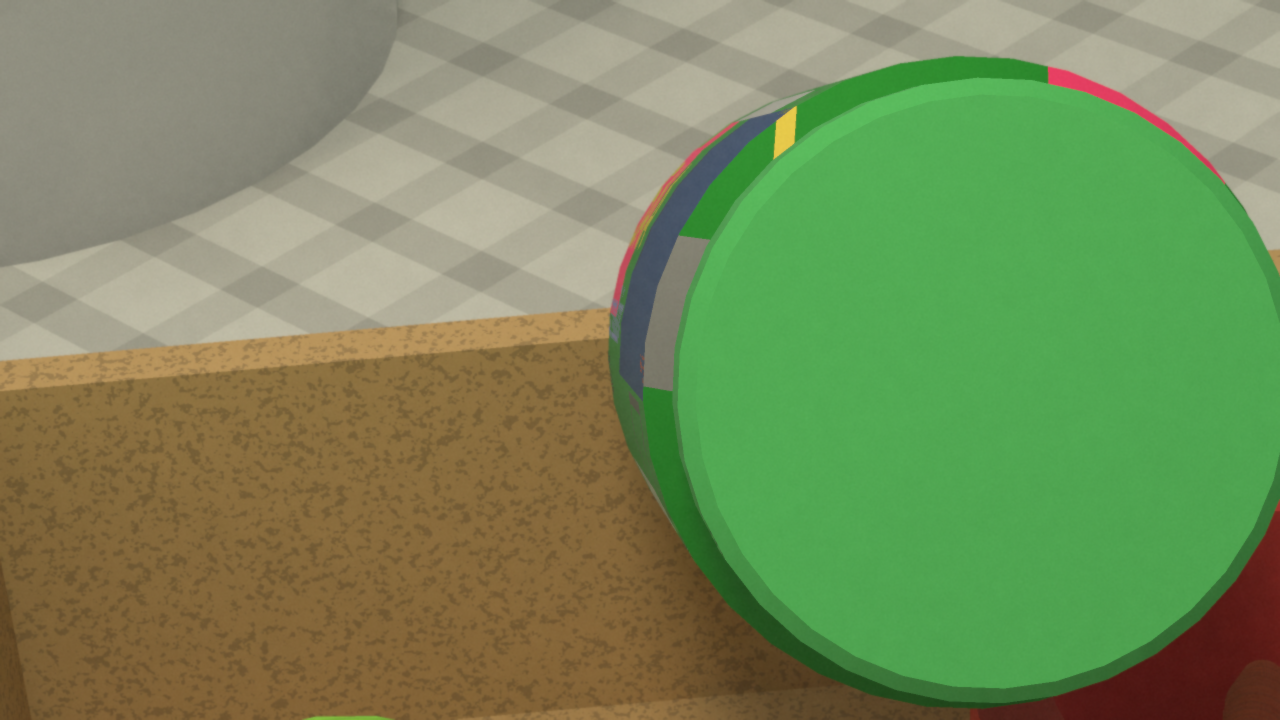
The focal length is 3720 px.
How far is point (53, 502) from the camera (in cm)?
58.6
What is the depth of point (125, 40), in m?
0.735
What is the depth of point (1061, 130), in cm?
43.0
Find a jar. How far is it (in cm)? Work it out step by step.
Position in the image: (955, 378)
Opposite edges: (944, 57), (944, 706)
Size in pixels = 706 − 57 = 649 px
True size ≈ 7.8 cm
Depth = focal length × true size ÷ size in pixels = 3720 × 7.8 ÷ 649 = 44.7 cm
